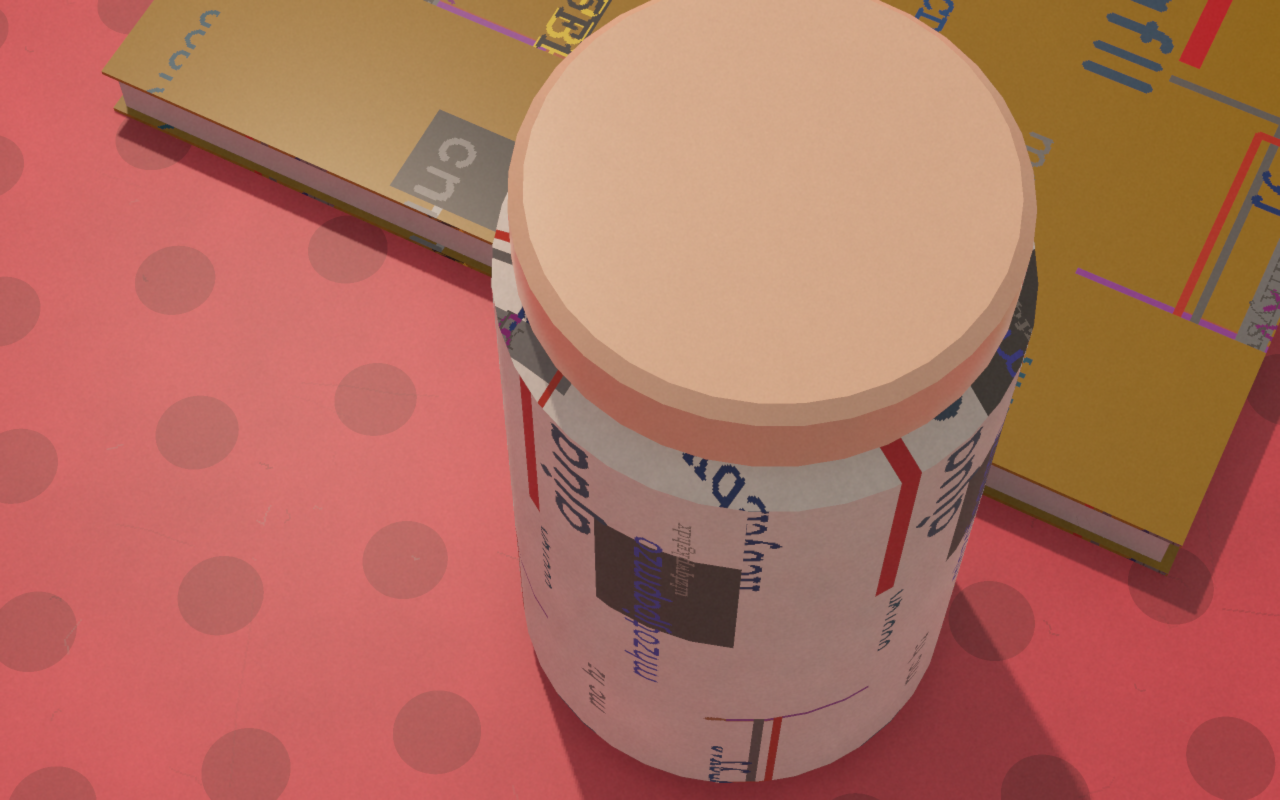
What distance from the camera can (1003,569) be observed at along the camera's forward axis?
0.42 m

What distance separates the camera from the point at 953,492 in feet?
1.05

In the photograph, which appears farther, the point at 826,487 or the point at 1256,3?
the point at 1256,3

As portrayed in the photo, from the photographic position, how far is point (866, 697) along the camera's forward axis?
0.38 m

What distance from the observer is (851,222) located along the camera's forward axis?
297 mm

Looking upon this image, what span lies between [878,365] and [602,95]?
0.169ft

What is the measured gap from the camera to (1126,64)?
0.45m

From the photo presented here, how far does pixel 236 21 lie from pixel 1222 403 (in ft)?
0.65

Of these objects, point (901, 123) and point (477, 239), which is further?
point (477, 239)

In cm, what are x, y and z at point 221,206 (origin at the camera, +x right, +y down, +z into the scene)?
(-7.9, -3.7, 45.3)

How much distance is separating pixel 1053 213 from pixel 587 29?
0.10 m

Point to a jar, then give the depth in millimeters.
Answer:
(755,369), 287 millimeters

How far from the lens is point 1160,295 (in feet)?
1.41

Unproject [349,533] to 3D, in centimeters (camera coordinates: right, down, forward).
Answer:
(-5.1, 2.4, 42.1)

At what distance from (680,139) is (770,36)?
20 millimetres

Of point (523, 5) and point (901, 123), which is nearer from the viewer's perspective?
point (901, 123)

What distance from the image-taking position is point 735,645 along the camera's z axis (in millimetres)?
340

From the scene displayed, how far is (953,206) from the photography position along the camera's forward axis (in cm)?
29.8
